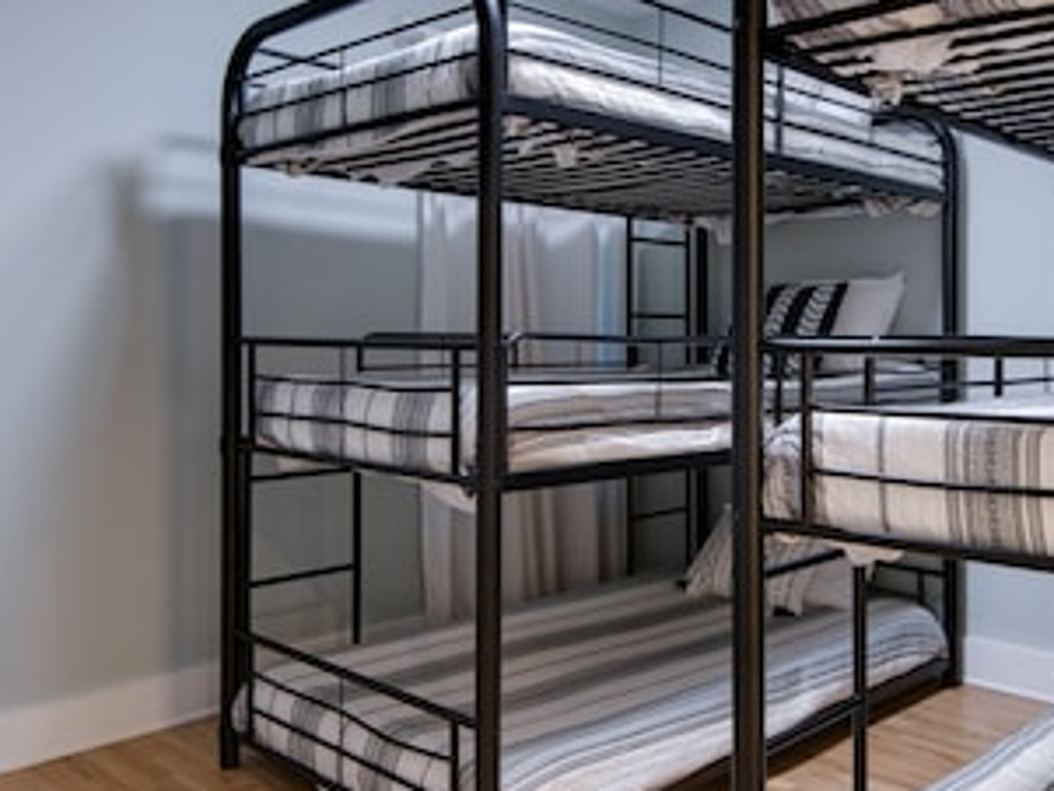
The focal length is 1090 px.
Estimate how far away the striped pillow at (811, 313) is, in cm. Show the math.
Edge pixels: (766, 302), (844, 302)
Physical size: about 24.4 cm
Apparent size = 844 - 766 = 78 px
Distance = focal length * physical size / apparent size = 1090 * 24.4 / 78 = 341.0 cm
